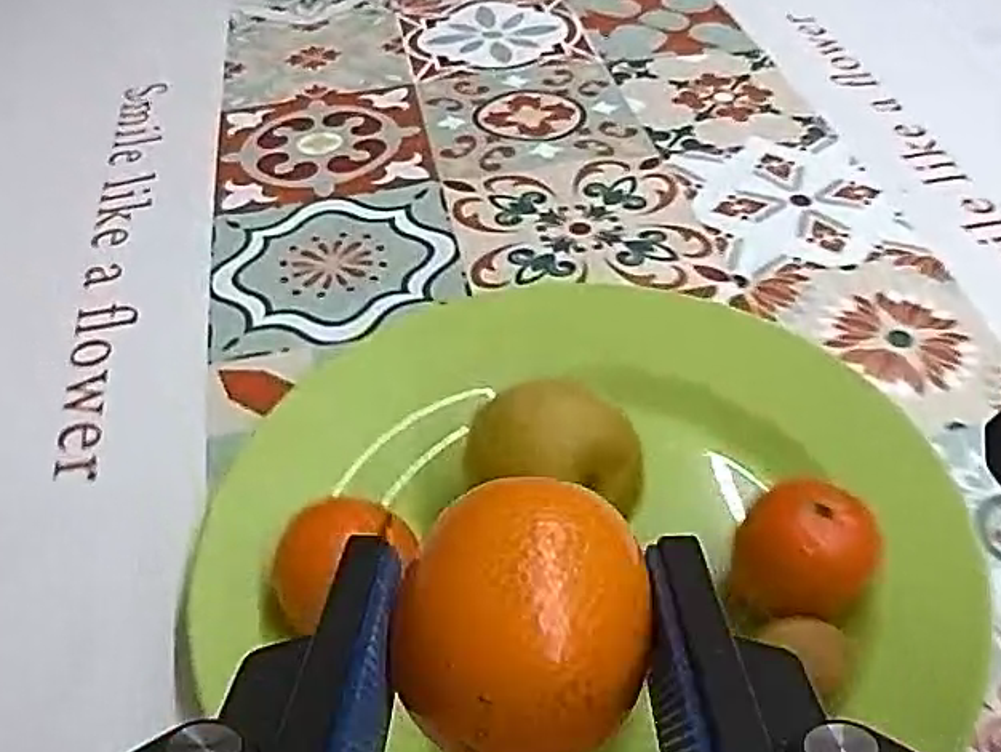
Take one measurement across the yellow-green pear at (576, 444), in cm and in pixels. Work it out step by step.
True size ≈ 4.6 cm
Edge pixels: (472, 423), (641, 457)
Apparent size = √((641 - 472)² + (457 - 423)²) = 172 px
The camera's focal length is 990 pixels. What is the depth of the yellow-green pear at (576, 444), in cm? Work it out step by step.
Depth = focal length × true size / apparent size = 990 × 4.6 / 172 = 26.5 cm
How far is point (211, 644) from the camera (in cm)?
23.6
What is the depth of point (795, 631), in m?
0.229
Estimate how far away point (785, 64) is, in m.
0.509
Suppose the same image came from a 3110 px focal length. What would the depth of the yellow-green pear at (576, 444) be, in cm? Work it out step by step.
Depth = focal length × true size / apparent size = 3110 × 4.6 / 172 = 83.2 cm
